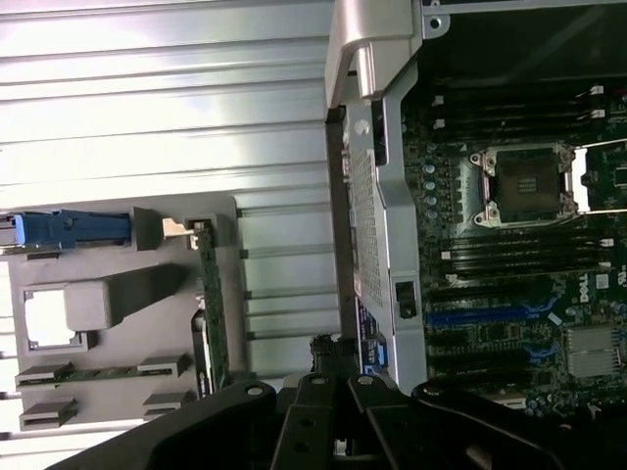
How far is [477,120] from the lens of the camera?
1.144ft

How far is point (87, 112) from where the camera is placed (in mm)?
367

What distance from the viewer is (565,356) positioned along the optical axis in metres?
0.359

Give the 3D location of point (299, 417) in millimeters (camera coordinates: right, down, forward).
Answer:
(-3, 40, 86)

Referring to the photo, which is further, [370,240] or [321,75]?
[321,75]

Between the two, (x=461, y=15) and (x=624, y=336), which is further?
(x=624, y=336)

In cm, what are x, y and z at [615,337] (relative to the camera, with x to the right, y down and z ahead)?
(27.9, 9.0, 35.1)

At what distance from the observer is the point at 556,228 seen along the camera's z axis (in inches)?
13.95

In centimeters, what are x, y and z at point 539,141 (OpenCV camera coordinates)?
(20.9, -9.1, 35.2)

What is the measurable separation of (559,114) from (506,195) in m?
0.089

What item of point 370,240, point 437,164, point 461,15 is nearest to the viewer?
point 461,15

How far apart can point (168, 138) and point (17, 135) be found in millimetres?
147

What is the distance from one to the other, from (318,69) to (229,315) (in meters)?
0.249

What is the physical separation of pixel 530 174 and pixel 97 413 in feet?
1.533

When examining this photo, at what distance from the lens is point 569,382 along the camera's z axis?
0.361 metres

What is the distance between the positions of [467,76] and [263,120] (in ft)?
0.615

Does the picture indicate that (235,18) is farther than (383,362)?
Yes

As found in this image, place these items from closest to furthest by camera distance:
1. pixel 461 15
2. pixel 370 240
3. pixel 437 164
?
1. pixel 461 15
2. pixel 370 240
3. pixel 437 164

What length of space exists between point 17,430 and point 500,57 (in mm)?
549

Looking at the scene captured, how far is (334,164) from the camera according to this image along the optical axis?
352 millimetres

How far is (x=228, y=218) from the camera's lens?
36.5 cm

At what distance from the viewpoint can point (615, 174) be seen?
35.5 cm

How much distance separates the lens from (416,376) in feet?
0.675
